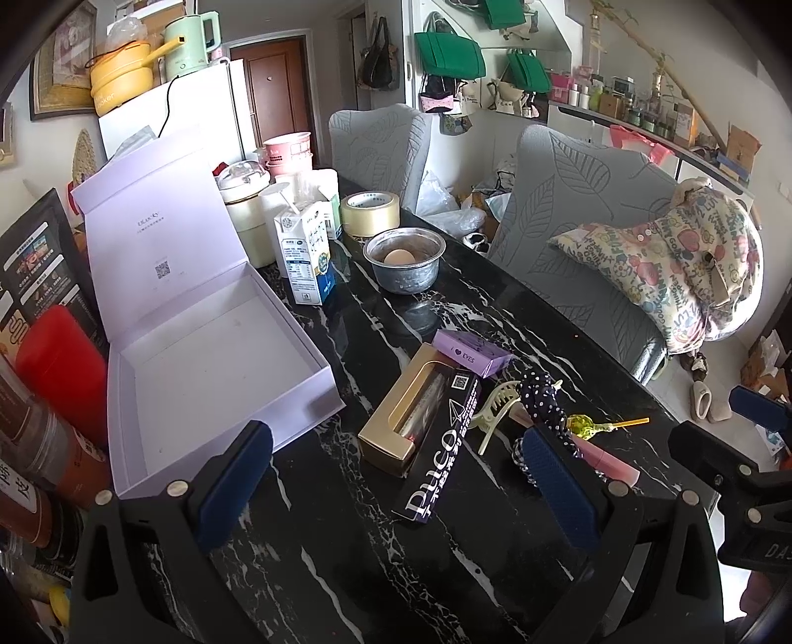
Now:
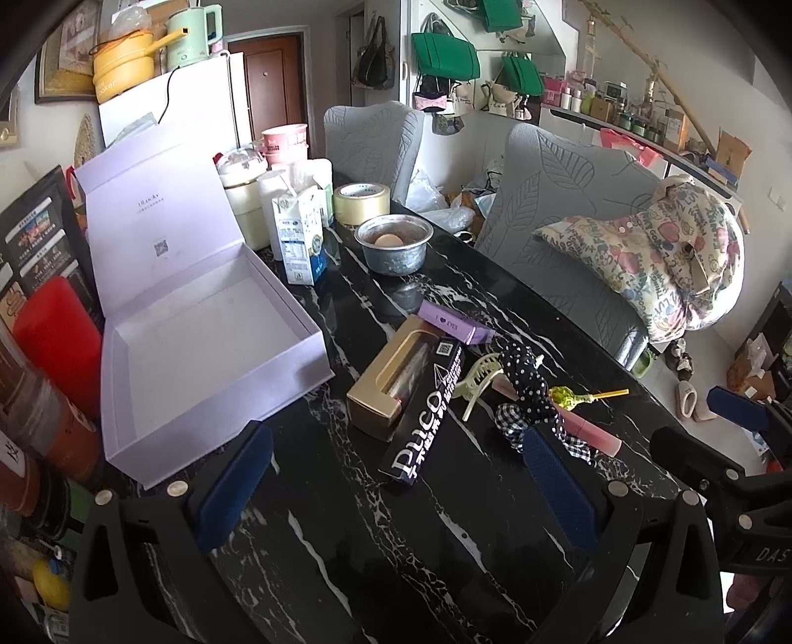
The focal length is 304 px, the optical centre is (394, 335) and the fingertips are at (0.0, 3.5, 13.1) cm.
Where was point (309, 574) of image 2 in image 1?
[324, 609]
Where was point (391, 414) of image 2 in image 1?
[404, 456]
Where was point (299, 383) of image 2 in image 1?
[309, 416]
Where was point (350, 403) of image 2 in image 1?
[362, 443]
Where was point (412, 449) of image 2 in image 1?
[426, 490]
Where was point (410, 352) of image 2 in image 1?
[424, 385]
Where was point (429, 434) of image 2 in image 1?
[444, 473]
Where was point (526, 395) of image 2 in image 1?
[544, 427]
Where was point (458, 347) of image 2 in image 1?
[474, 380]
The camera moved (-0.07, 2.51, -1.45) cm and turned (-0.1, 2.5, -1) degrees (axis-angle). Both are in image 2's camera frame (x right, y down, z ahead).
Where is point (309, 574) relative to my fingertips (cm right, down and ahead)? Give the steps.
In image 1: (324, 609)
Lens distortion: too large to triangulate
Depth ≈ 15.7 cm
Right of the camera ≈ -5.9 cm
Down from the camera ≈ 16.6 cm
From the fingertips = (right, down, depth) − fingertips = (-5.9, 16.6, 15.7) − (0.0, 3.5, 13.1) = (-5.9, 13.1, 2.6) cm
If I closed now, would that point be between the fingertips? no
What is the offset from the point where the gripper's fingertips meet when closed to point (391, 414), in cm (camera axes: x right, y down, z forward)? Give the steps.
In image 1: (404, 456)
Lens distortion: too large to triangulate
Depth ≈ 20.5 cm
Right of the camera = (x − centre x) × depth / focal length = (391 − 394) × 20.5 / 304 = -0.2 cm
Down from the camera = (y − centre y) × depth / focal length = (414 − 335) × 20.5 / 304 = 5.3 cm
From the fingertips = (right, down, depth) − fingertips = (-0.2, 5.3, 20.5) − (0.0, 3.5, 13.1) = (-0.2, 1.8, 7.4) cm
If I closed now, would that point be between the fingertips? no
